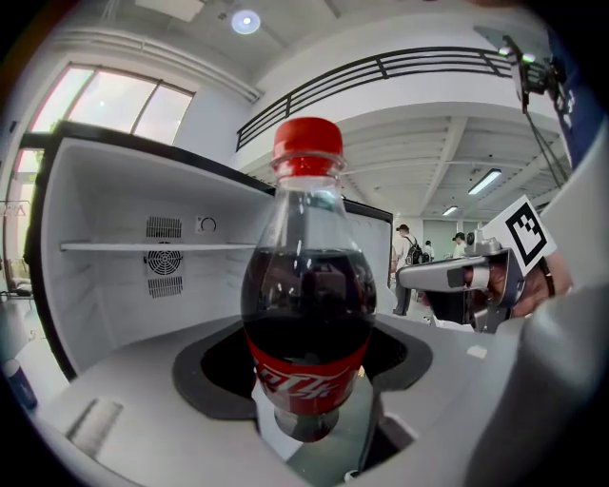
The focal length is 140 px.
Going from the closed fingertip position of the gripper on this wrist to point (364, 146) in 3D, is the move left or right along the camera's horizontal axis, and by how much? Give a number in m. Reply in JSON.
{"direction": "right", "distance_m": 0.890}

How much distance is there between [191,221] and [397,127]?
2214mm

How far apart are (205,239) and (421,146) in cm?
267.4

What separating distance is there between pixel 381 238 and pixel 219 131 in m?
3.647

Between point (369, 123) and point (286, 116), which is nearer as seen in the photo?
point (369, 123)

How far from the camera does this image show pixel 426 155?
1.634 m

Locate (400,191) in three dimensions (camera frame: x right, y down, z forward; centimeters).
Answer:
(241.7, -132.2, 311.9)

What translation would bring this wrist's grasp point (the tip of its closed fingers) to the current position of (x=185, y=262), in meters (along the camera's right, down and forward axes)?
(-0.324, -0.005, 0.206)

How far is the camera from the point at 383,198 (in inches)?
149.36

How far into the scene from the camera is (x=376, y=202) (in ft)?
13.715

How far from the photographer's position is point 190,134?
1898 millimetres

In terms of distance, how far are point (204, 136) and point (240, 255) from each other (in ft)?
10.871

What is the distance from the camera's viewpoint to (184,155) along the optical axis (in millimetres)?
147

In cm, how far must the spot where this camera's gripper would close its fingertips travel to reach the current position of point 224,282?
40.8

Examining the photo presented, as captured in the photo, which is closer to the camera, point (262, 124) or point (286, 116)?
point (286, 116)

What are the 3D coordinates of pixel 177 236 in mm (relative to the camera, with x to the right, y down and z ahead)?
(-325, -19, 299)

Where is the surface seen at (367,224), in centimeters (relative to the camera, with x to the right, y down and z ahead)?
(19.3, -5.8, 41.5)

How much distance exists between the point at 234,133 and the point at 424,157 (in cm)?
379.3

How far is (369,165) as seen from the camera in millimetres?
2290

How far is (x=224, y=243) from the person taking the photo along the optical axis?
41.3cm

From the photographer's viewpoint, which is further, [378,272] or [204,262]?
[378,272]

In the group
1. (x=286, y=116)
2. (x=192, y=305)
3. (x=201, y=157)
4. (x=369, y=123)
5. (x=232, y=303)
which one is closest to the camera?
(x=201, y=157)

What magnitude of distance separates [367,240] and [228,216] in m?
0.429

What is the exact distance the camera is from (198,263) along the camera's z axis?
34.9 cm

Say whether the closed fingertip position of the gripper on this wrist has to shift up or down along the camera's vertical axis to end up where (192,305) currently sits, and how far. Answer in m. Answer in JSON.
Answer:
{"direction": "down", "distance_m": 0.124}

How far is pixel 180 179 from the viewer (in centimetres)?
17.8

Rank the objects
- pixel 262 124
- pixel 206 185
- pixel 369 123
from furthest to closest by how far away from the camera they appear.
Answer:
1. pixel 262 124
2. pixel 369 123
3. pixel 206 185
